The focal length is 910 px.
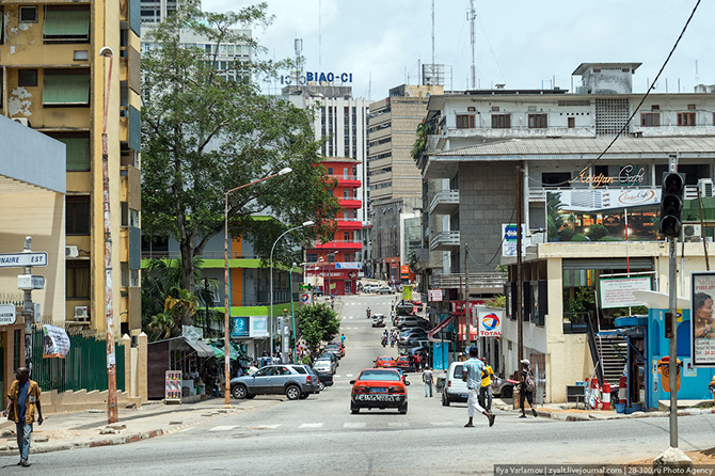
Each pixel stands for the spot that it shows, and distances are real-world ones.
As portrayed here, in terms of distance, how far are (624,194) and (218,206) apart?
20.3 metres

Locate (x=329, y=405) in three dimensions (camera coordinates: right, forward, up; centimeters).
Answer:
(-109, 3538, -646)

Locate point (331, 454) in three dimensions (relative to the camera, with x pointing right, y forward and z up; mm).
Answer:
(-448, 15688, -3706)

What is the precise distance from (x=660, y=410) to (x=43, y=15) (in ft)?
92.8

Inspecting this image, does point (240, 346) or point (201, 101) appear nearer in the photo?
point (201, 101)

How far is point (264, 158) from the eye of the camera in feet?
157

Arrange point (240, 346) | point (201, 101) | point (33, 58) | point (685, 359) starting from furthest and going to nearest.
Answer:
1. point (240, 346)
2. point (201, 101)
3. point (33, 58)
4. point (685, 359)

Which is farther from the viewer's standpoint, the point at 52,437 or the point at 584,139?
the point at 584,139

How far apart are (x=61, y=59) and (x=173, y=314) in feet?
54.0

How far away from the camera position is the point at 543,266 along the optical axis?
3734 cm

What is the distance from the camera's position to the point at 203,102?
45938 mm

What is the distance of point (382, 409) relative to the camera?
3134 centimetres

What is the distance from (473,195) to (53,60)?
3815 centimetres

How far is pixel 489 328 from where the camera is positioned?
4978cm

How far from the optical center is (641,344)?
1129 inches

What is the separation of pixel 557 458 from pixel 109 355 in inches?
516

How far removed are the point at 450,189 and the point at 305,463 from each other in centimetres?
5964

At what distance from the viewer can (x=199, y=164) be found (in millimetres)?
47406

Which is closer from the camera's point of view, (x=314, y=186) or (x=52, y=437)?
(x=52, y=437)

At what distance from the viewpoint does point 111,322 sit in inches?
933

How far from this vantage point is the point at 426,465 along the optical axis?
14031mm

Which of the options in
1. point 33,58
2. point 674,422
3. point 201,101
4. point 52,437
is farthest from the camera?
point 201,101

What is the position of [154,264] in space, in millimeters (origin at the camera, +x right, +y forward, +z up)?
(-13364, 60125, -1719)
